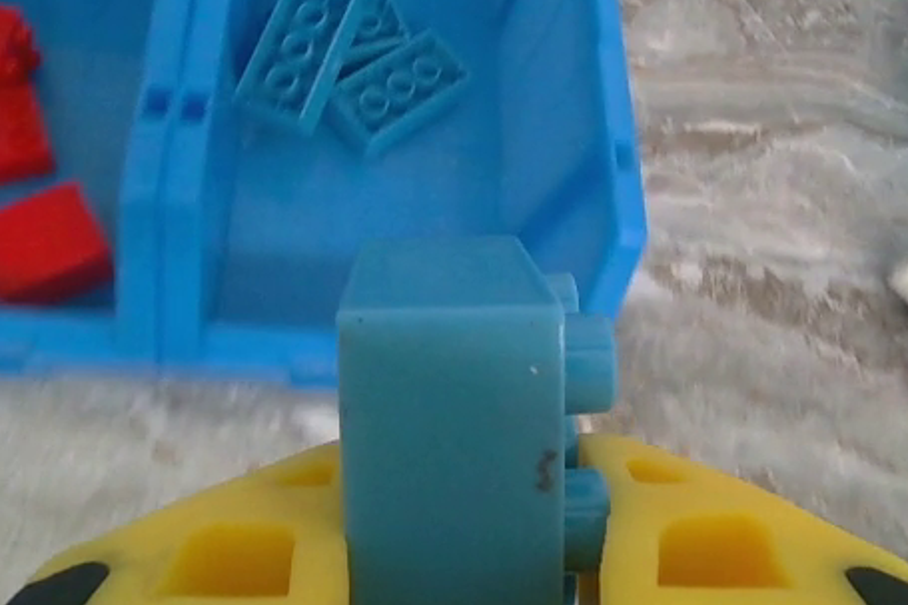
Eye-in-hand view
1. A graduated filter darkens the photo progressively toward its top edge. Which of the red lego at pixel (40, 250) or the blue brick at pixel (418, 80) gets darkened more?
The blue brick.
2. If the picture were rotated 270 degrees clockwise, would the red lego at pixel (40, 250) appear above or below the blue brick at pixel (418, 80)?
Below.
3. To separate the blue brick at pixel (418, 80) from the red lego at pixel (40, 250) by inserting the gripper between them, on which side of the red lego at pixel (40, 250) does it enter in the image, right or left?
Right.
